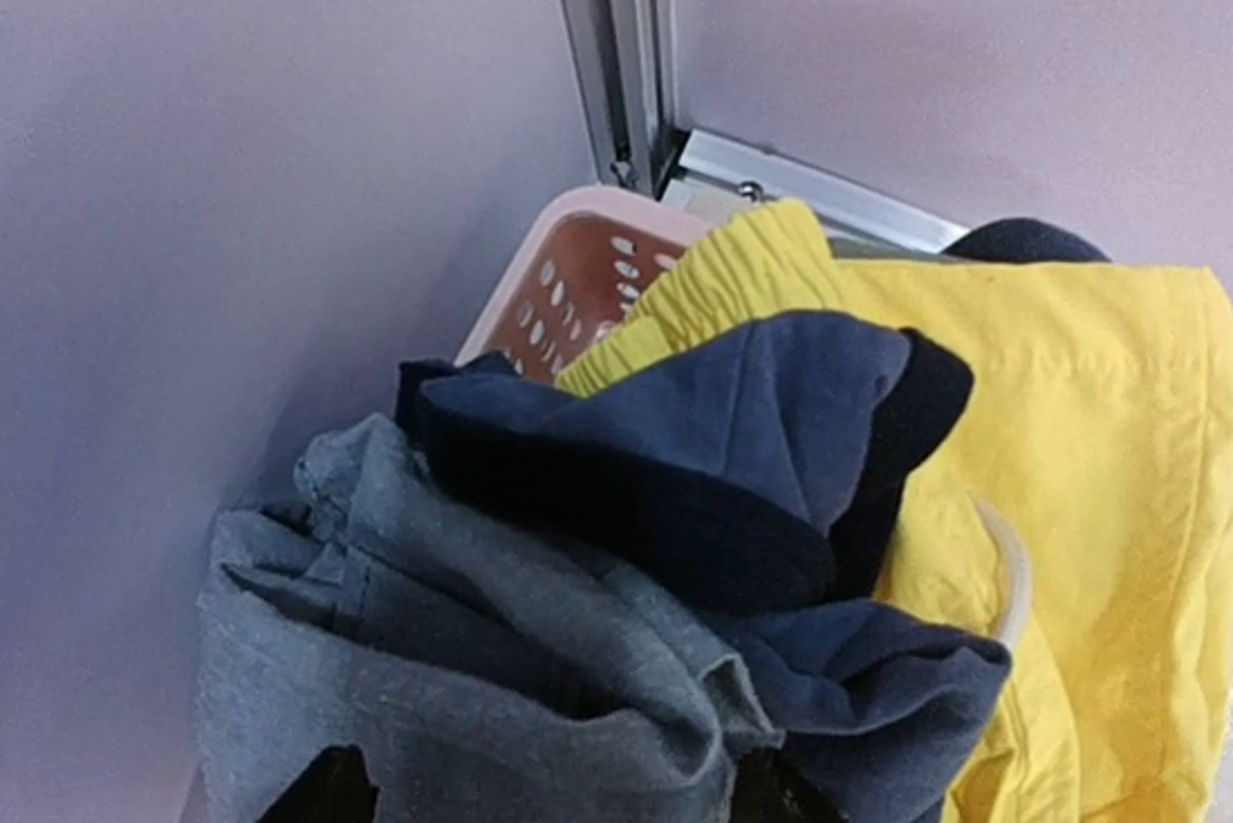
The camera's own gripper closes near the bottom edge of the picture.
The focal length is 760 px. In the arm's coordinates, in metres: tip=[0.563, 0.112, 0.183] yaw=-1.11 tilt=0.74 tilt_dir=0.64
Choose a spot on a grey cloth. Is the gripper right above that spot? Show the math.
Grey cloth: pixel (550, 720)
Spot straight below the gripper: (551, 789)
Offset right in the picture ≈ 0.002 m
Offset up in the picture ≈ 0.010 m
Picture right, in the arm's axes = (cos(yaw), sin(yaw)) = (cos(-1.11), sin(-1.11)) = (0.445, -0.896)
Picture up, in the arm's axes = (-sin(yaw), cos(yaw)) = (0.896, 0.445)
Move = offset right * picture right + offset up * picture up = 0.002 * (0.445, -0.896) + 0.010 * (0.896, 0.445) = (0.010, 0.003) m
New position = tip + move = (0.563, 0.112) + (0.010, 0.003) = (0.573, 0.115) m
Distance to move = sqrt(0.010^2 + 0.003^2) = 0.010 m
Lined up (within 0.02 m)? 0.010 < 0.02, so yes
